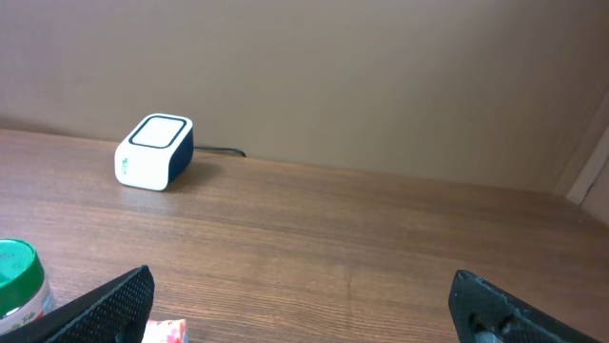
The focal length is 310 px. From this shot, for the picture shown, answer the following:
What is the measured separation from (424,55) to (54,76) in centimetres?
70.3

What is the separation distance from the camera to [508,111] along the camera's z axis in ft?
1.91

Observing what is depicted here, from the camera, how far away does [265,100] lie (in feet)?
1.96

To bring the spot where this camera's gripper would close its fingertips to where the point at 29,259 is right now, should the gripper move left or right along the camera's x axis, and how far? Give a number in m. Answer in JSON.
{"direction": "left", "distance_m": 0.197}

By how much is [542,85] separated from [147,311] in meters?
0.70

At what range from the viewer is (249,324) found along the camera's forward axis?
289 mm

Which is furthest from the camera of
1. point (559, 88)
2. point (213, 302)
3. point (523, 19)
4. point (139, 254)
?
point (559, 88)

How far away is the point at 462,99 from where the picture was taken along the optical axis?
576 millimetres

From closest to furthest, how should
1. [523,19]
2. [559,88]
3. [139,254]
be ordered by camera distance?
[139,254], [523,19], [559,88]

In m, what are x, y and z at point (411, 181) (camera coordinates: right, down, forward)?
(0.222, 0.023, 0.623)

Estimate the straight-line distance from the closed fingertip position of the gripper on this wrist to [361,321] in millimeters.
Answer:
248

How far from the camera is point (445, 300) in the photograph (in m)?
0.34

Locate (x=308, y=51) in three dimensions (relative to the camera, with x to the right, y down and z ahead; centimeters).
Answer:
(1.3, -21.2, 55.3)

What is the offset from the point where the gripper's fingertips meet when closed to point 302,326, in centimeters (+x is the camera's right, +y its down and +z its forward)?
(0.1, 11.4, 20.0)

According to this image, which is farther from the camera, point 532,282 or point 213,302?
point 532,282

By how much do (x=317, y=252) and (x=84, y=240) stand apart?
28.3cm

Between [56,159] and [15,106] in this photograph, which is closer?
[56,159]

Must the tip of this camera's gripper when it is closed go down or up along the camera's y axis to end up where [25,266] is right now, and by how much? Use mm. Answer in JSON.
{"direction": "down", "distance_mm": 33}

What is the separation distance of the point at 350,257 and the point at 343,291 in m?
0.06

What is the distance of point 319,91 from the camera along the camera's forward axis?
585 millimetres

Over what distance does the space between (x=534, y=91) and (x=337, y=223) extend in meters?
0.45

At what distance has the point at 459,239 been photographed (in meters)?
0.46

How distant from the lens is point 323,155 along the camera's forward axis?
2.102ft

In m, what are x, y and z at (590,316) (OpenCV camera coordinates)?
(0.326, 0.165, 0.346)

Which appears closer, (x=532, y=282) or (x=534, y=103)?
(x=532, y=282)

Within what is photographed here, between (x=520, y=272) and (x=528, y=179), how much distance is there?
32.1cm

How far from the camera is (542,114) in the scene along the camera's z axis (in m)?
0.58
